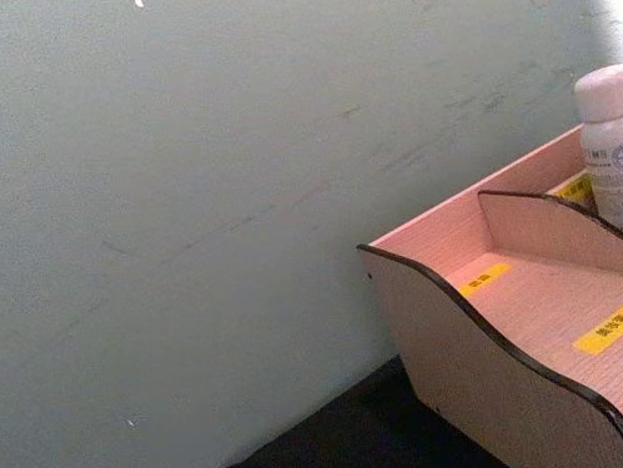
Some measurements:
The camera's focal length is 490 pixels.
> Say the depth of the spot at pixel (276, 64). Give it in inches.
16.0 in from the camera.
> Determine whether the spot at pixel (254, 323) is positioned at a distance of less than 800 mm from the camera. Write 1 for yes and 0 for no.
1
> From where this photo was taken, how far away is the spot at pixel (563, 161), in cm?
Around 48.0 cm.
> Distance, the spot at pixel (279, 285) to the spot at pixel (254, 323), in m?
Roughly 0.042 m.
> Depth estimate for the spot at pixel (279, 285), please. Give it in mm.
Depth: 457 mm.
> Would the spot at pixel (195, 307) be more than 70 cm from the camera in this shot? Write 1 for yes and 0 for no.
0
